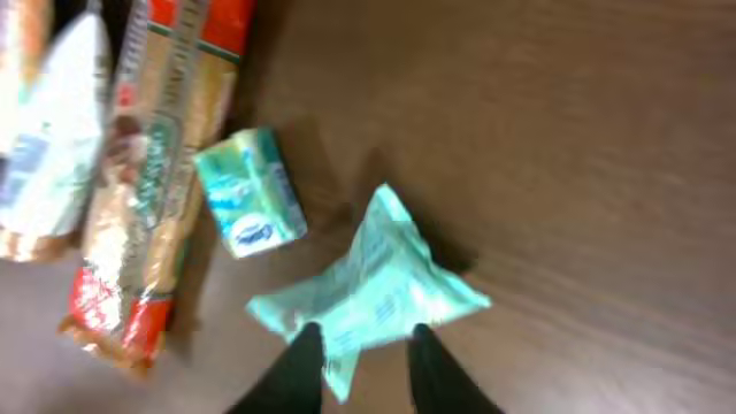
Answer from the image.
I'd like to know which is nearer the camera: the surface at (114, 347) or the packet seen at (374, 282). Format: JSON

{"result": "packet seen at (374, 282)"}

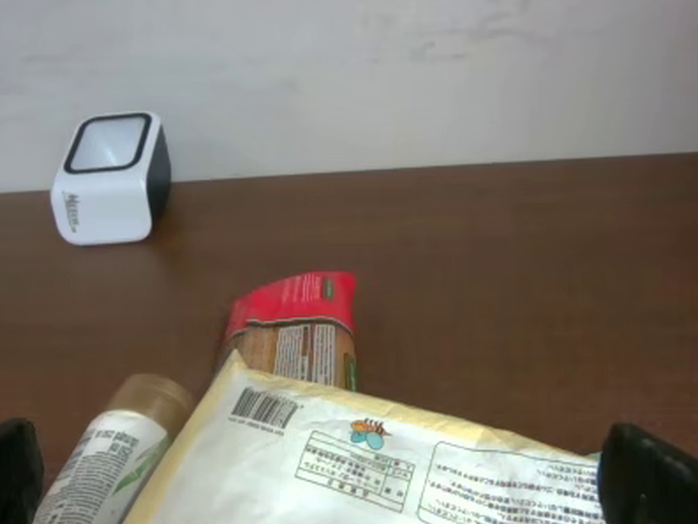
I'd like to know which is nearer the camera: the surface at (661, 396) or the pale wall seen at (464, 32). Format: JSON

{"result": "surface at (661, 396)"}

